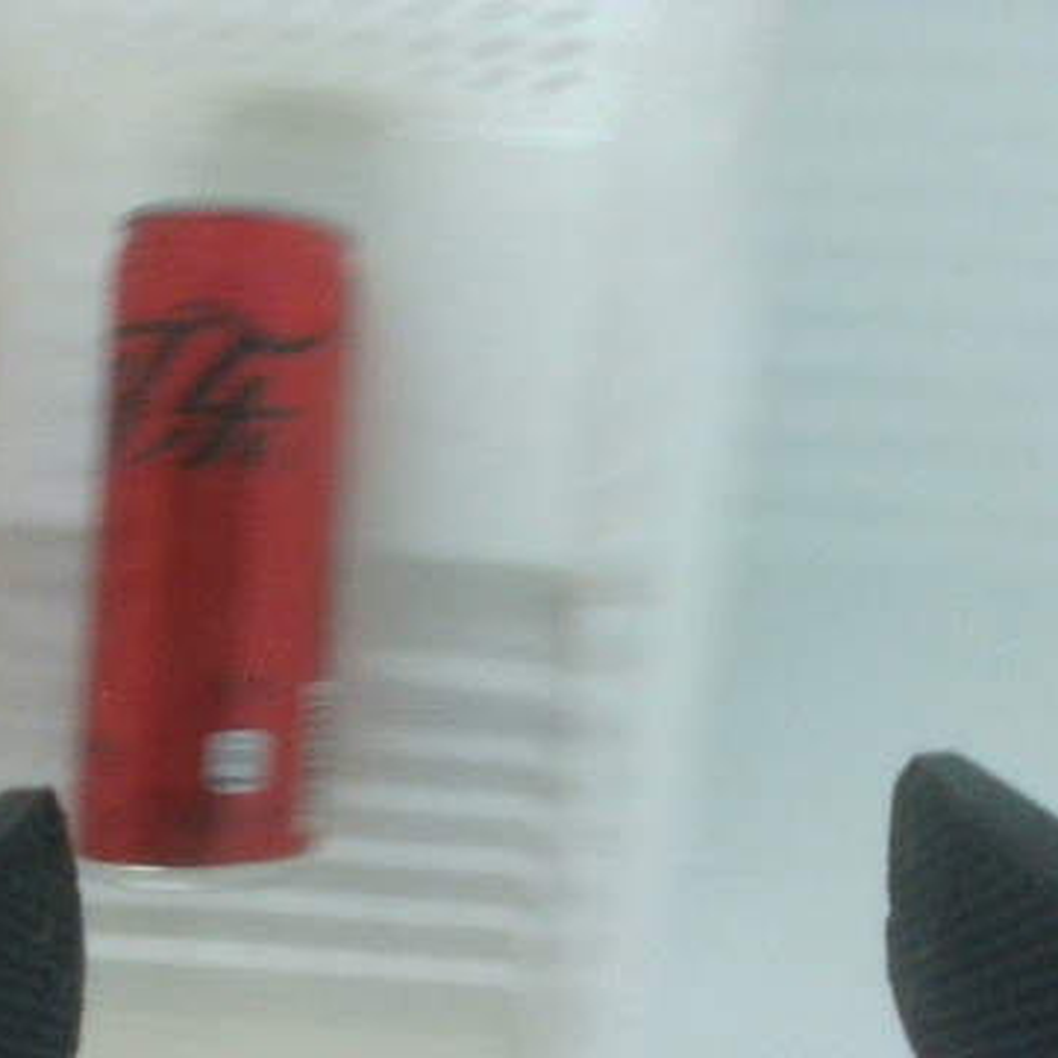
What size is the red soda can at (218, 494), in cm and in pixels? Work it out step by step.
Actual size: about 12.7 cm
Endpoints: (191, 864), (239, 214)
Size in the image = sqrt((239 - 191)^2 + (864 - 214)^2) = 652 px
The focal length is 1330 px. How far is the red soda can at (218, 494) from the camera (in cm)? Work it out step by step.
Depth = focal length * actual size / size in the image = 1330 * 12.7 / 652 = 25.9 cm
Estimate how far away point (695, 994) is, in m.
0.326
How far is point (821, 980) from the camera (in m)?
0.325
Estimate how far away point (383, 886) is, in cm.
32.4
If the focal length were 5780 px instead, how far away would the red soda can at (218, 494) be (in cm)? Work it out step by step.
Depth = focal length * actual size / size in the image = 5780 * 12.7 / 652 = 112.6 cm
